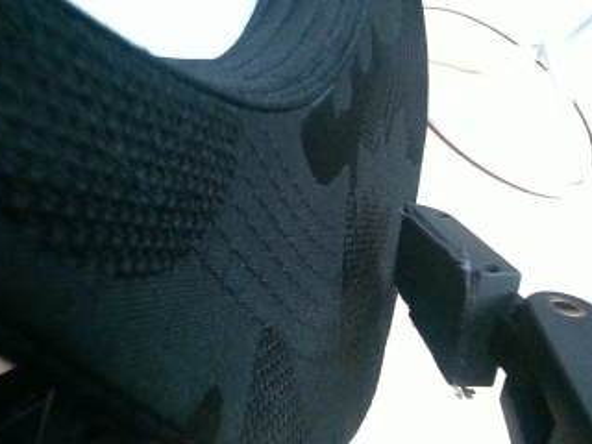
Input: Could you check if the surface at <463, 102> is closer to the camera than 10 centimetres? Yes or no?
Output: no
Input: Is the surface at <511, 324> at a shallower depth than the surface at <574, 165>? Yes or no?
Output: yes
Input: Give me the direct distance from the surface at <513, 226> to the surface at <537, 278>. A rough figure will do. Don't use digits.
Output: two centimetres
